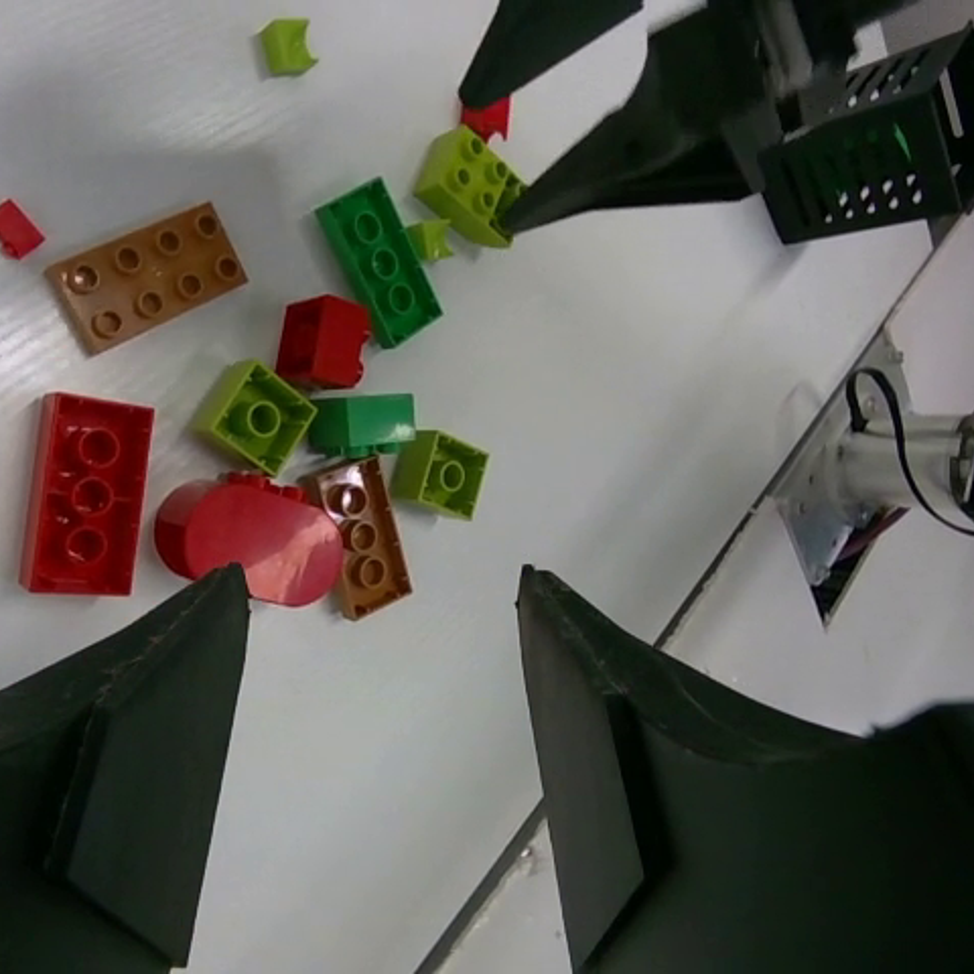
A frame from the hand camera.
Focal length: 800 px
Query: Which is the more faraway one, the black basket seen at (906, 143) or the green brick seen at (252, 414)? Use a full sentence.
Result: Of the black basket seen at (906, 143) and the green brick seen at (252, 414), the one with the larger depth is the black basket.
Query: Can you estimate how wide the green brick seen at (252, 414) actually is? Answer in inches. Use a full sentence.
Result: The green brick seen at (252, 414) is roughly 1.4 in across.
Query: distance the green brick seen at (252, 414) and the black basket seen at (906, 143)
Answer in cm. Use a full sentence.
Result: The green brick seen at (252, 414) and the black basket seen at (906, 143) sit about 39.9 cm from each other.
